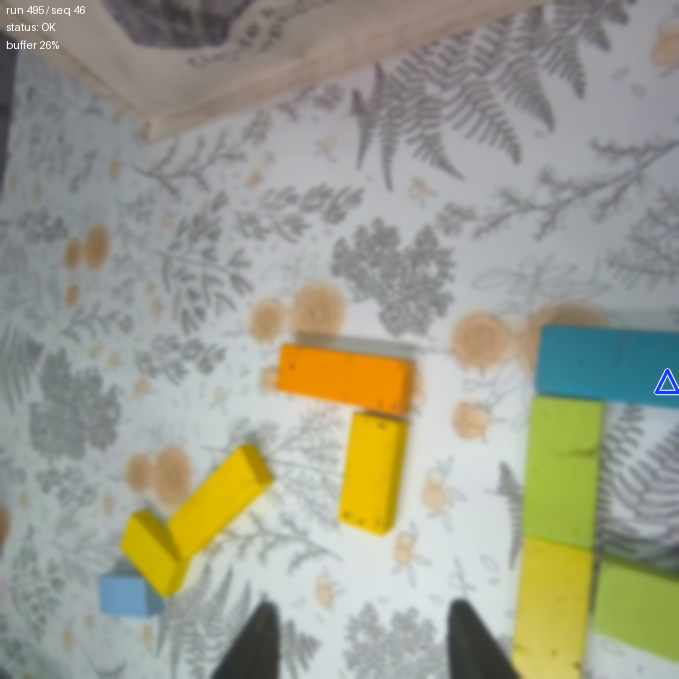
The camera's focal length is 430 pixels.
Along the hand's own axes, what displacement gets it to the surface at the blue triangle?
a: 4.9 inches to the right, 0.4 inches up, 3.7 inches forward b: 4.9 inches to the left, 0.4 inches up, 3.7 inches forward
a
